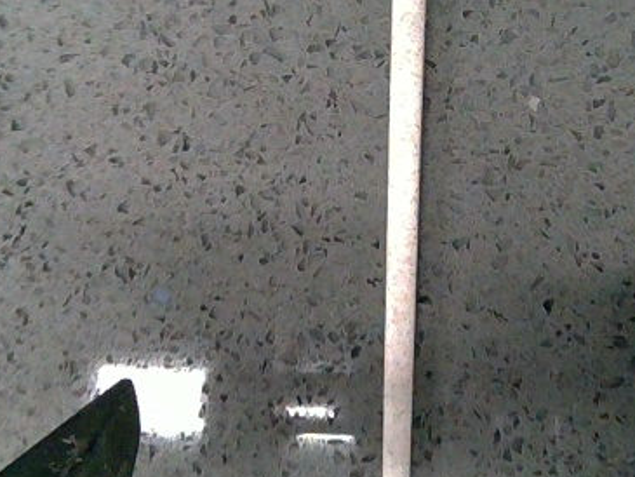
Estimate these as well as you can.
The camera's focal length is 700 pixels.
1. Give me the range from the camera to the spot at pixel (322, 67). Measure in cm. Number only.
14.2
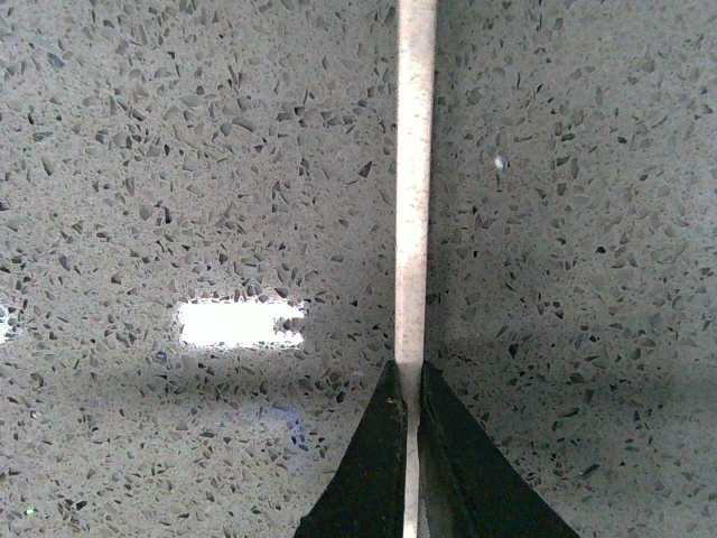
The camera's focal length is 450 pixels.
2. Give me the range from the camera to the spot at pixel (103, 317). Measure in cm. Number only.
10.1
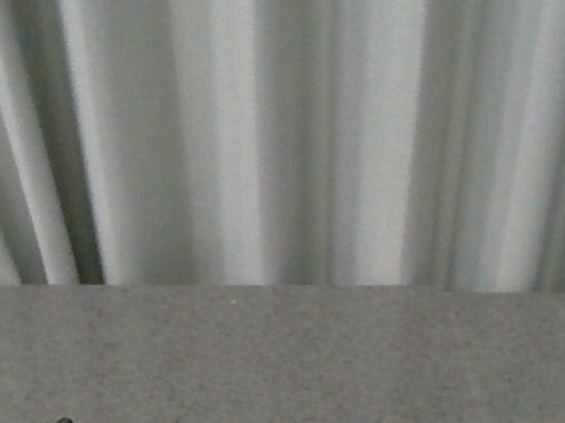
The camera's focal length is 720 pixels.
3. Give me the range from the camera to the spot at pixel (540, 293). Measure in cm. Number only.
66.5
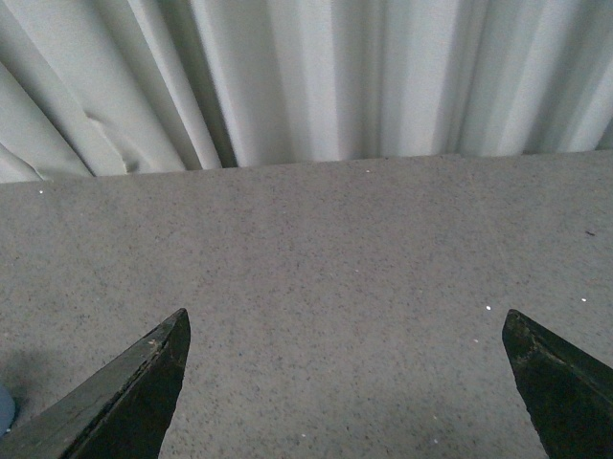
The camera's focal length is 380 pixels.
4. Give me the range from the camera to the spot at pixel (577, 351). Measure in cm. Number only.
8.1
